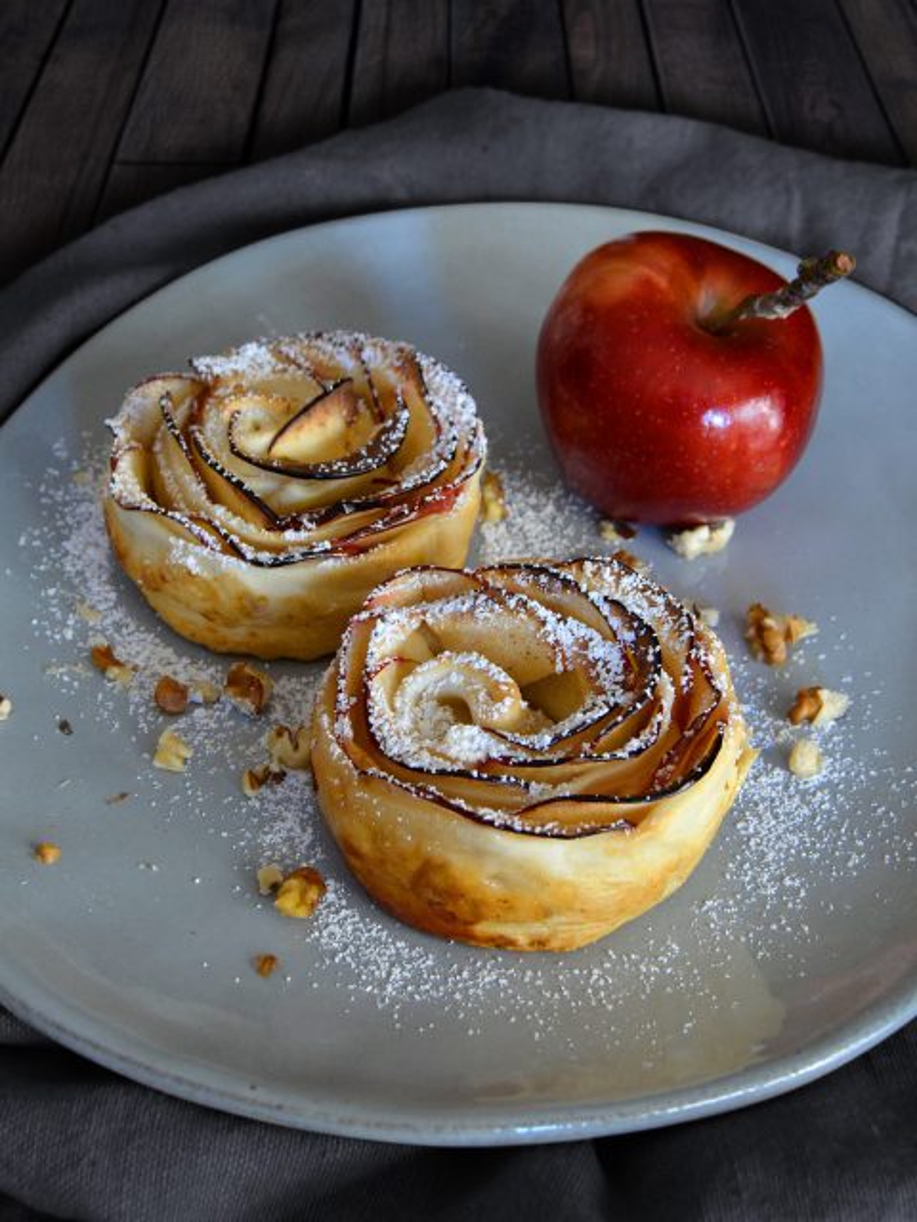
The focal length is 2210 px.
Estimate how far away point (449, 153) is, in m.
0.629
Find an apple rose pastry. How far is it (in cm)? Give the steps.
Pixel: (528, 751)
Edge pixels: (318, 770), (742, 728)
Size in pixels = √((742 - 318)² + (770 - 728)²) = 426 px
True size ≈ 8.5 cm
Depth = focal length × true size / size in pixels = 2210 × 8.5 / 426 = 44.1 cm
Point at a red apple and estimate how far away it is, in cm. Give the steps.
Pixel: (675, 379)
Edge pixels: (621, 241), (728, 516)
Size in pixels = √((728 - 621)² + (516 - 241)²) = 295 px
True size ≈ 7.0 cm
Depth = focal length × true size / size in pixels = 2210 × 7.0 / 295 = 52.4 cm
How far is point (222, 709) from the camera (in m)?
0.492
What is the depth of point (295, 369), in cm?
50.6
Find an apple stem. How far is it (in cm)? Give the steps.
Pixel: (793, 289)
Edge pixels: (717, 329), (853, 256)
Size in pixels = √((853 - 717)² + (329 - 256)²) = 154 px
True size ≈ 3.4 cm
Depth = focal length × true size / size in pixels = 2210 × 3.4 / 154 = 48.8 cm
